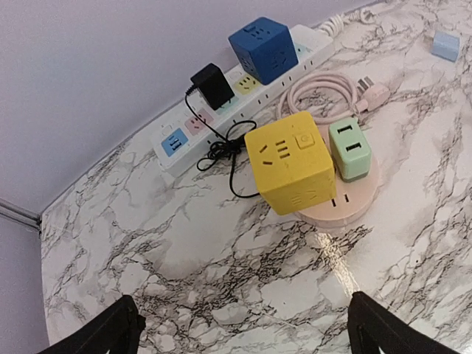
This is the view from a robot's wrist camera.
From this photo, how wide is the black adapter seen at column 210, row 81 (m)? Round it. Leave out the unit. 0.03
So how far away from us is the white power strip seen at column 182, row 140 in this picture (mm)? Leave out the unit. 315
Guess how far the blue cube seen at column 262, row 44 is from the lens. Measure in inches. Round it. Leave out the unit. 10
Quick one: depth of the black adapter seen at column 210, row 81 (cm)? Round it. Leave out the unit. 28
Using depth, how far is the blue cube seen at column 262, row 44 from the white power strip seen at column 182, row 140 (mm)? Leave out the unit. 156
